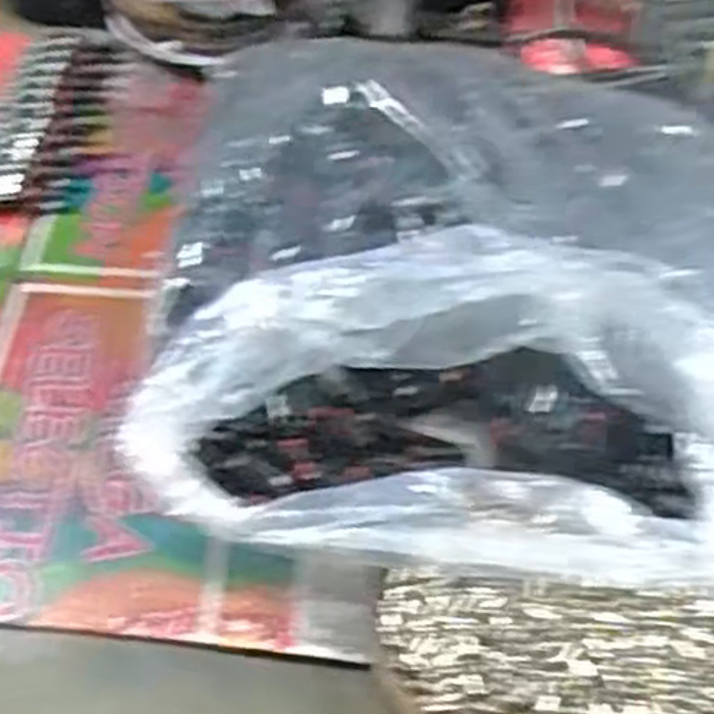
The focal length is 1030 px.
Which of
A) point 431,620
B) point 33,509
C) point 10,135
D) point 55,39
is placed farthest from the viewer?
point 55,39

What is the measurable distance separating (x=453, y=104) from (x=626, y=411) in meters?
0.159

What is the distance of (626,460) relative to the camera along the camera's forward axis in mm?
384

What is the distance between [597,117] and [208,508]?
10.59 inches

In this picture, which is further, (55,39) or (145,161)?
(55,39)

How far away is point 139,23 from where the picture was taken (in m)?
0.609

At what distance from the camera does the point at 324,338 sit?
39.0 cm

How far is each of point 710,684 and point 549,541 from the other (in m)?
0.064

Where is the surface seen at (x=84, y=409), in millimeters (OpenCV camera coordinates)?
(-111, 21, 409)

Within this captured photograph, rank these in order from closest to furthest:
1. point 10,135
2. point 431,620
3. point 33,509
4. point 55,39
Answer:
point 431,620 < point 33,509 < point 10,135 < point 55,39

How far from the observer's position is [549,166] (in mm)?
468

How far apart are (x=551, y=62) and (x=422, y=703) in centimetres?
43.9

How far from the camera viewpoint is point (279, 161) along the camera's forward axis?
436 mm

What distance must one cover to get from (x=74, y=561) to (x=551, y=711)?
6.57 inches

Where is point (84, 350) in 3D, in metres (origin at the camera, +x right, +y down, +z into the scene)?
(-0.117, -0.003, 0.433)

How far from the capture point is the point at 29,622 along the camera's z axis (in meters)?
0.332

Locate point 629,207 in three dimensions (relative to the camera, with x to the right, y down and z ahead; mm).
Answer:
(111, -61, 462)

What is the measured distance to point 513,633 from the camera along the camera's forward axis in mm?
334

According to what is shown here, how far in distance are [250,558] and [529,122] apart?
0.236 meters

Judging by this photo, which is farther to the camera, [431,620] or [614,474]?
[614,474]

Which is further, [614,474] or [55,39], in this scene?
[55,39]

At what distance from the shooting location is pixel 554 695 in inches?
12.73

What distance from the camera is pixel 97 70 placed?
584 millimetres
